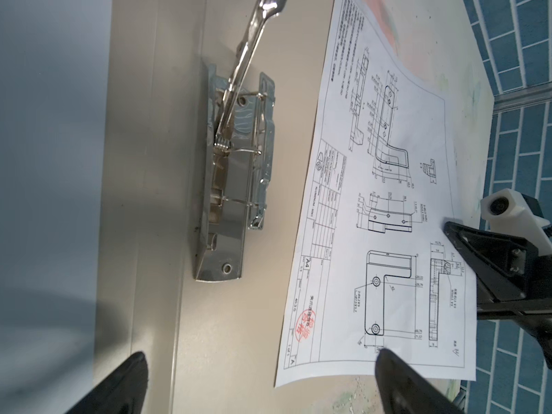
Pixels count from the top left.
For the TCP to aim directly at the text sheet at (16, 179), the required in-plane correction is 83mm left and 65mm up.
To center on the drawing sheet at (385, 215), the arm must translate right.
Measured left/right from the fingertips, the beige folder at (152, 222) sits 49mm left.
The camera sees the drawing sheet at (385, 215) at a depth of 237mm.
